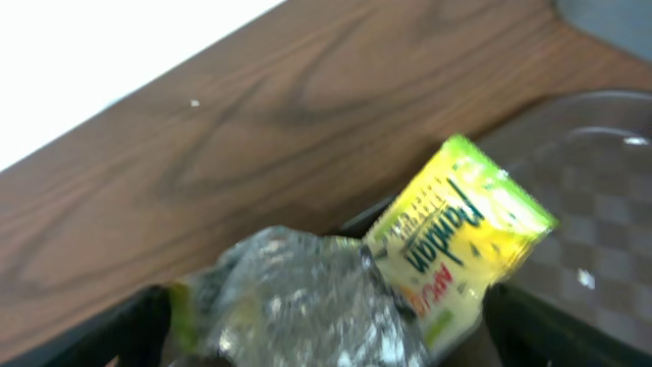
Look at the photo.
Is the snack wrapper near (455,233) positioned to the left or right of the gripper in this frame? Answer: right
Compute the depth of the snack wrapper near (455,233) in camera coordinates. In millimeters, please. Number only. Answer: 141
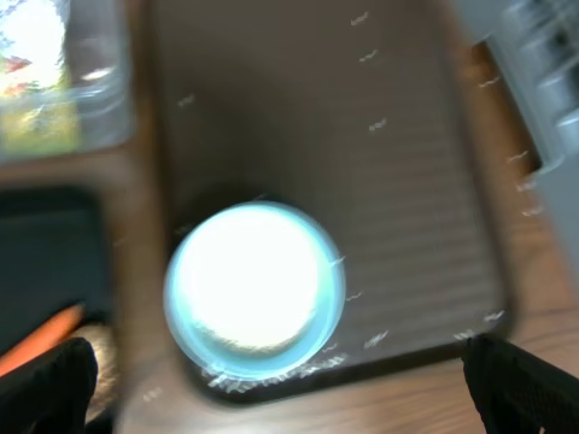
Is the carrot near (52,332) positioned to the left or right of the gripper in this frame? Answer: left
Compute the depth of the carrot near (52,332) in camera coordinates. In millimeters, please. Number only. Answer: 271
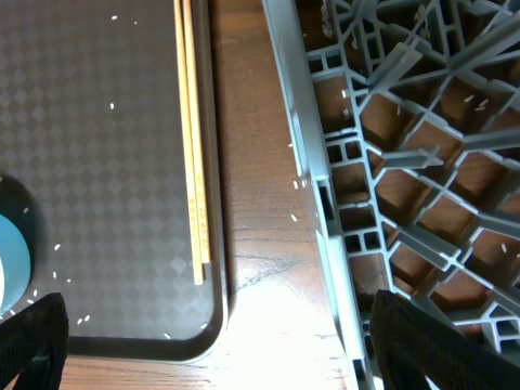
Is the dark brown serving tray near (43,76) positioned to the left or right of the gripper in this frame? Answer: left
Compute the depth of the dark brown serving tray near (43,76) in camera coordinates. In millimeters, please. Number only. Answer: 314
